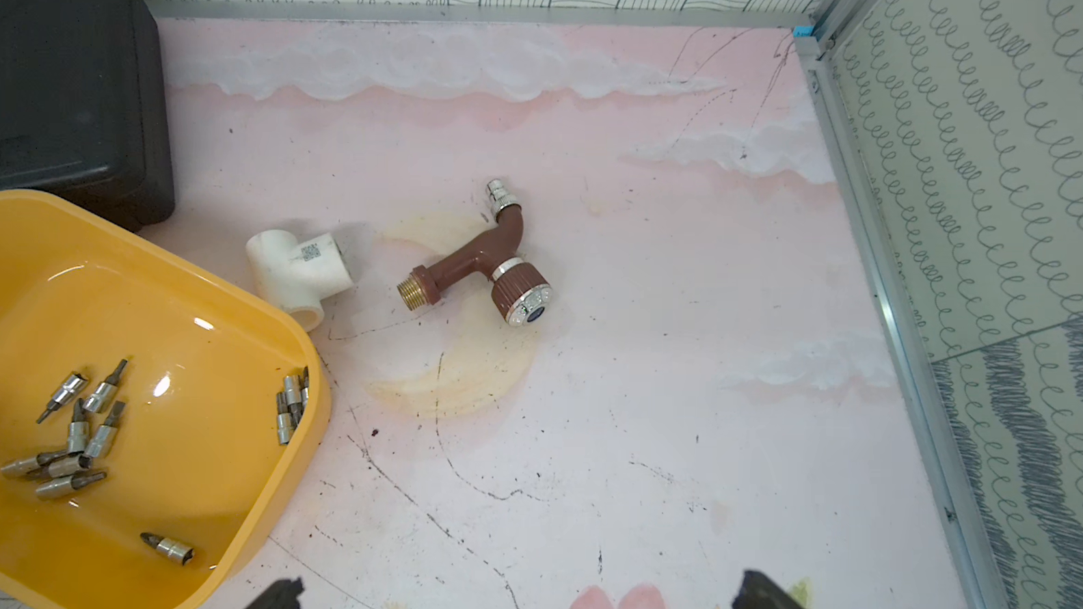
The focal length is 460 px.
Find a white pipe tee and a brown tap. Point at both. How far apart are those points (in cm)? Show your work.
White pipe tee: pixel (298, 272), depth ≈ 29.8 cm
Brown tap: pixel (491, 247), depth ≈ 32.7 cm
Difference across the image ≈ 12.6 cm
Depth difference = 32.7 - 29.8 = 2.9 cm
Total distance = √(difference across the image² + depth difference²) = √(12.6² + 2.9²) = 12.9 cm
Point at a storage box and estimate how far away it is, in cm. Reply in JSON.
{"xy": [148, 291], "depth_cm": 31.8}
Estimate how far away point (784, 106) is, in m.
0.420
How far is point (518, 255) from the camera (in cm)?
35.5
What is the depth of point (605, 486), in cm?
31.0
